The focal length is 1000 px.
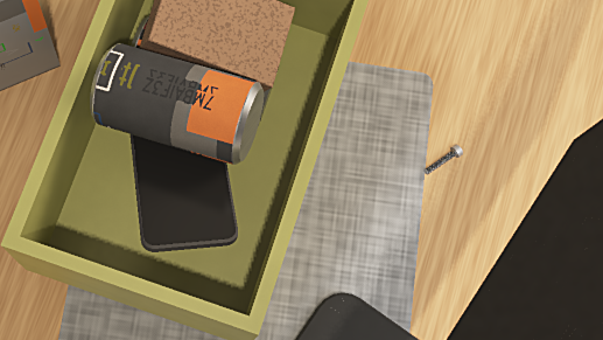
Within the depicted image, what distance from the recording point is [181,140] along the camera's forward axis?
0.75m

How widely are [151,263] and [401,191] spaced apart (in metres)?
0.23

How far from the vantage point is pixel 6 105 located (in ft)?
2.85

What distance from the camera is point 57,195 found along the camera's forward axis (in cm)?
81.2

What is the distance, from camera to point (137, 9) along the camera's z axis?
0.88m

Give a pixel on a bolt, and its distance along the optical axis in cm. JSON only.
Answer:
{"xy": [441, 161], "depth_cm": 89.3}

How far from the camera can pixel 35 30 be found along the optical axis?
0.79 m

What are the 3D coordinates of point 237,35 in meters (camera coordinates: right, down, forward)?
(-0.051, -0.107, 0.791)

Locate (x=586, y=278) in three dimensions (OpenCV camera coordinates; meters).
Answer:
(0.136, 0.052, 0.487)

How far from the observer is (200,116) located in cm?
73.5

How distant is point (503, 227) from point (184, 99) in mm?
324

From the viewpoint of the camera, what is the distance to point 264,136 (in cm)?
88.6

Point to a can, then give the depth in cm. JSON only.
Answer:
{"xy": [176, 103], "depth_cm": 73.7}

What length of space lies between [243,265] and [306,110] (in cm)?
15.1

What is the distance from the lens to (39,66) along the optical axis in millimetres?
860
